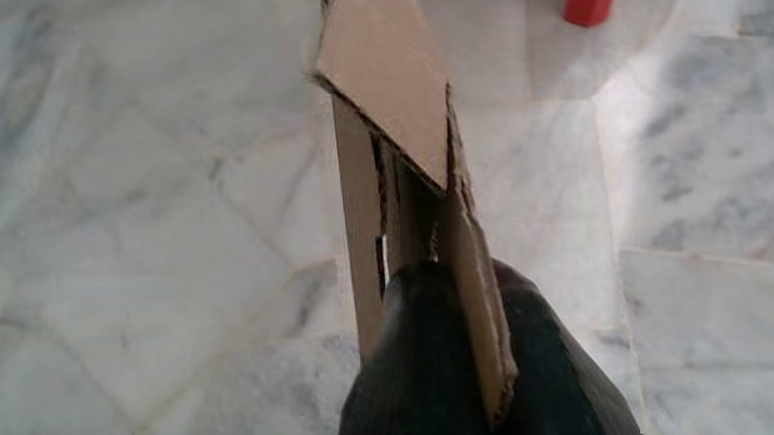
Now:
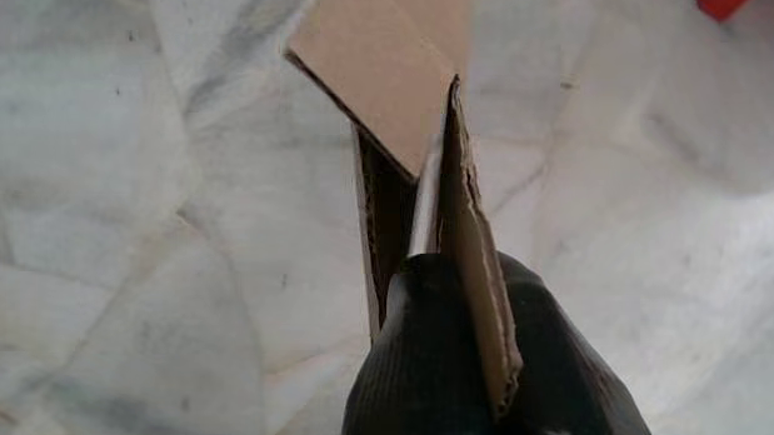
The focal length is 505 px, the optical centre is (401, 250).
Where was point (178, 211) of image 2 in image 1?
[1, 321]
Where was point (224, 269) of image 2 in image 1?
[64, 355]
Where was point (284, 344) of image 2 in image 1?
[144, 399]
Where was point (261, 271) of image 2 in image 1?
[100, 343]
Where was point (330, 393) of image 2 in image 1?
[201, 424]
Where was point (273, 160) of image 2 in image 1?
[74, 238]
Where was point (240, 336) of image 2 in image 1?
[101, 410]
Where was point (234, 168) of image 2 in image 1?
[40, 259]
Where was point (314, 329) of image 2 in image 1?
[166, 374]
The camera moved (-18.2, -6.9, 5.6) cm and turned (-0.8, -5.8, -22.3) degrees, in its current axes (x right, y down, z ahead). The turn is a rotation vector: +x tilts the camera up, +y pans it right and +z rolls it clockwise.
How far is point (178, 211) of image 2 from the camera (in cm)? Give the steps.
Match in image 1: (1, 321)
Lens distortion: small
Without the rotation = (1, 321) rotated by (0.8, 5.8, 22.3) degrees = (81, 173)
Disparity in x = 81 - 178 = -97 px
Pixels from centre = 81 - 401 = -320 px
Depth = (focal length · move right - pixels from centre · move ahead) / disparity = (505 · (-18.2) - (-320) · 5.6) / (-97) = (-9191 - (-1792)) / (-97) = -7399 / (-97) = 76.3 cm
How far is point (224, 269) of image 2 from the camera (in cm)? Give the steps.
Match in image 1: (64, 355)
Lens distortion: small
Without the rotation = (64, 355) rotated by (0.8, 5.8, 22.3) degrees = (121, 224)
Disparity in x = 121 - 224 = -103 px
Pixels from centre = 121 - 401 = -280 px
Depth = (focal length · move right - pixels from centre · move ahead) / disparity = (505 · (-18.2) - (-280) · 5.6) / (-103) = (-9191 - (-1568)) / (-103) = -7623 / (-103) = 74.0 cm
